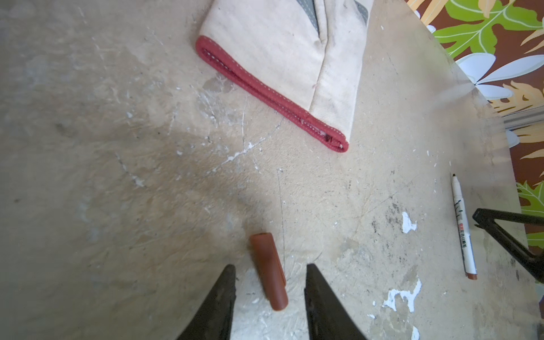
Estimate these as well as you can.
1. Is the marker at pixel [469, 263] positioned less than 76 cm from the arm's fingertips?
Yes
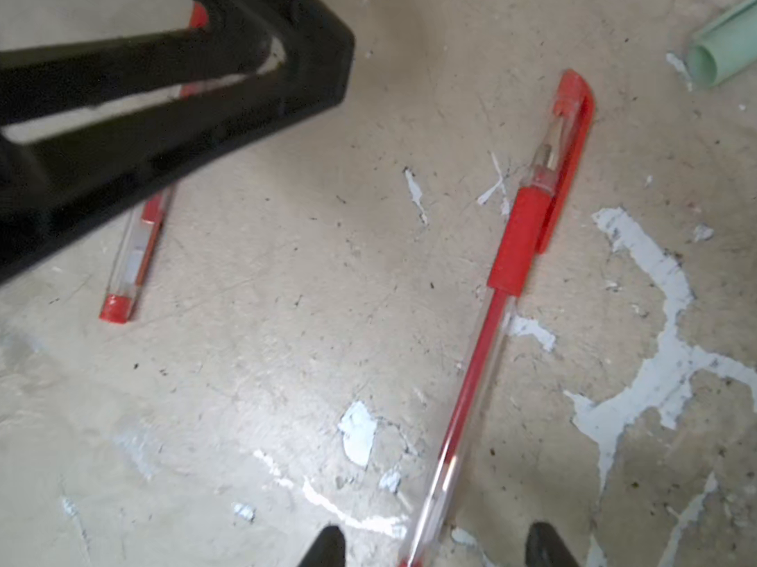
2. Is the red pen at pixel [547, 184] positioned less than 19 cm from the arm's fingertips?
Yes
